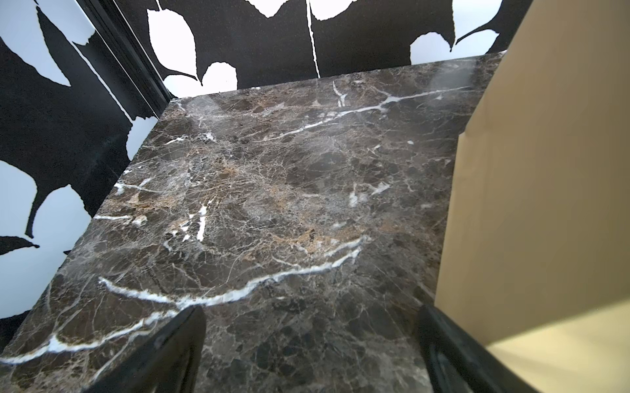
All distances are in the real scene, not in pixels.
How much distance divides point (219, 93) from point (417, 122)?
0.322 m

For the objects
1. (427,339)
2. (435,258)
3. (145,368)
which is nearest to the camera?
(145,368)

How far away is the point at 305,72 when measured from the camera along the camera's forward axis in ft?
1.268

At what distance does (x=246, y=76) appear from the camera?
394 millimetres

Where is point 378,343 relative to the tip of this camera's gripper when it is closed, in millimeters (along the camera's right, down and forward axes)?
(43, 40, 45)

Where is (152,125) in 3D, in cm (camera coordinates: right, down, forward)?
(-29.4, -11.4, 40.9)

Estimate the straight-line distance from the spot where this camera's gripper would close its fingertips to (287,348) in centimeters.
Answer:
6.9

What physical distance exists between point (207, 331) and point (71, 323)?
0.118 meters

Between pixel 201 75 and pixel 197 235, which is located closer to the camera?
pixel 197 235

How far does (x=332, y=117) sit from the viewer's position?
29.4 cm

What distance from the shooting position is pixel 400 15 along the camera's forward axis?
336mm

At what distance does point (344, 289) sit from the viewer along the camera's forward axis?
162mm

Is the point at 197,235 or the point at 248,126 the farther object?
the point at 248,126

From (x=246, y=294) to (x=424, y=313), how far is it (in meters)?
0.127

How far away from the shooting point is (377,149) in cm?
24.6

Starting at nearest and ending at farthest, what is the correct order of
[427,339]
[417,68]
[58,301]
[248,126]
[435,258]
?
[427,339], [435,258], [58,301], [248,126], [417,68]

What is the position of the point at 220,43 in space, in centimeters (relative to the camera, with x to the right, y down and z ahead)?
(-14.8, -22.9, 36.2)

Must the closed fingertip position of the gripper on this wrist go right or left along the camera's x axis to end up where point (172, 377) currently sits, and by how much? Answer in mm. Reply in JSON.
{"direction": "left", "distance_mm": 50}

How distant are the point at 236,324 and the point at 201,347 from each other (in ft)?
0.232

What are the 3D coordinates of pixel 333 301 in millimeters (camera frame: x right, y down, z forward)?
(17, 74, 158)

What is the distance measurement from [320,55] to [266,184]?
10.01 inches

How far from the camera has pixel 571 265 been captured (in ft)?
0.210

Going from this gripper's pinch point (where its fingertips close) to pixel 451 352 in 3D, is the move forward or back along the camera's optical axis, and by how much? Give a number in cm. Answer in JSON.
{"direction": "back", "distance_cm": 2.1}

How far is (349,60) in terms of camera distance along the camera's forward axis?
37.5 centimetres

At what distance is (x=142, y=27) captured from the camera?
13.83 inches

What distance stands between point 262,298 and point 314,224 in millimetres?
70
